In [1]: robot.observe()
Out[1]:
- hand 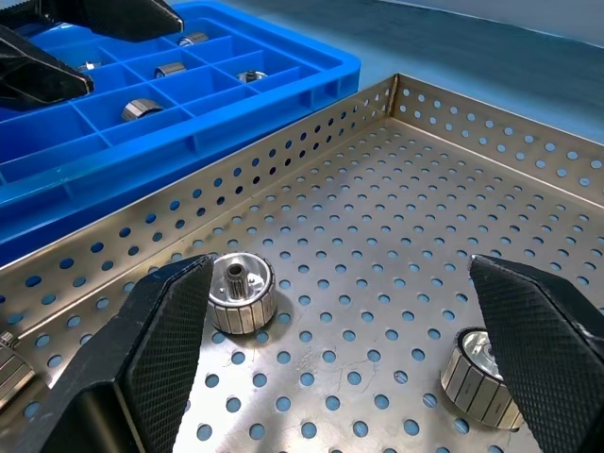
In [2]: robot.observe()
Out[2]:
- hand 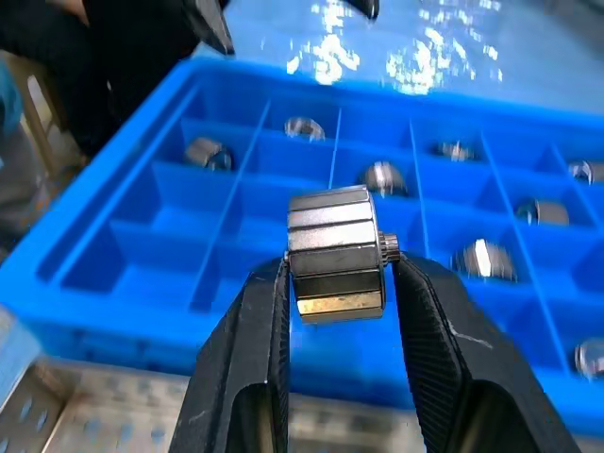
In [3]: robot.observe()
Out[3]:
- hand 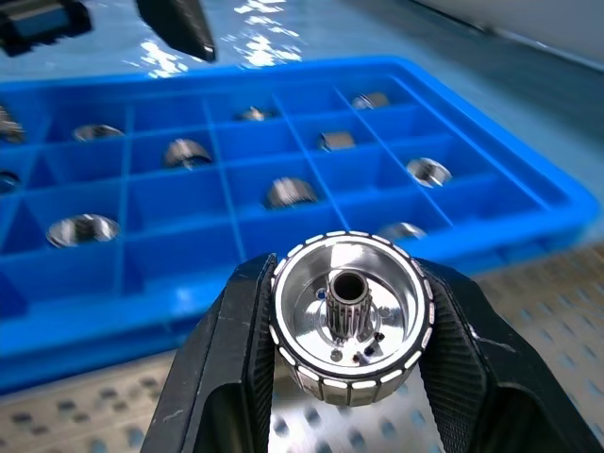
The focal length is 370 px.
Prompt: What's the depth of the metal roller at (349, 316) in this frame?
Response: About 0.077m.

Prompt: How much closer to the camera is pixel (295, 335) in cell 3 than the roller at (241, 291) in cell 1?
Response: 0.091m.

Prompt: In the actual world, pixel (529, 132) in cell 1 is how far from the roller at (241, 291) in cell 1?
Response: About 0.238m.

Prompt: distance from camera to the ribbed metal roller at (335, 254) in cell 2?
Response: About 0.093m.

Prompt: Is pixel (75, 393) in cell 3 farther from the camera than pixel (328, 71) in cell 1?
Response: No.

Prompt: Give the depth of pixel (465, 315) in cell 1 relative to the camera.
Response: About 0.192m.

